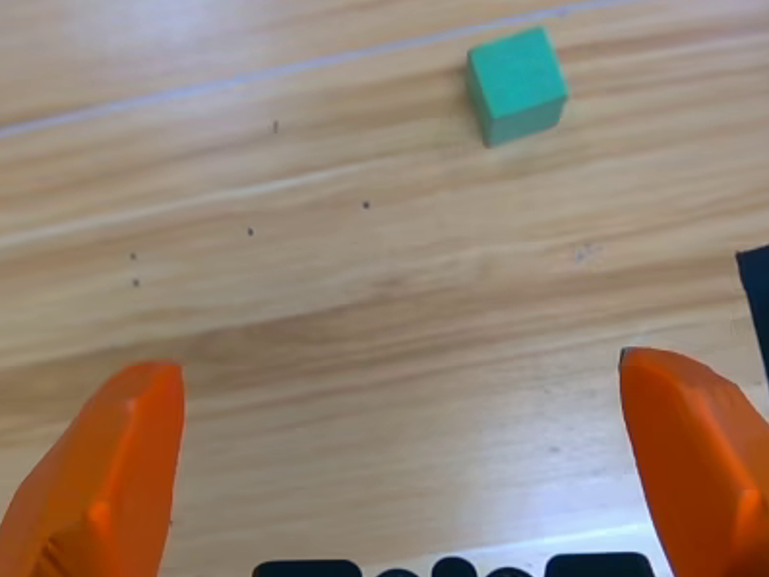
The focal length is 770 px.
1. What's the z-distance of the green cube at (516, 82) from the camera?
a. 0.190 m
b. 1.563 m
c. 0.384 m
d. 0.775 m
c.
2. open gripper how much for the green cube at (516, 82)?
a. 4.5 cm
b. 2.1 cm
a.
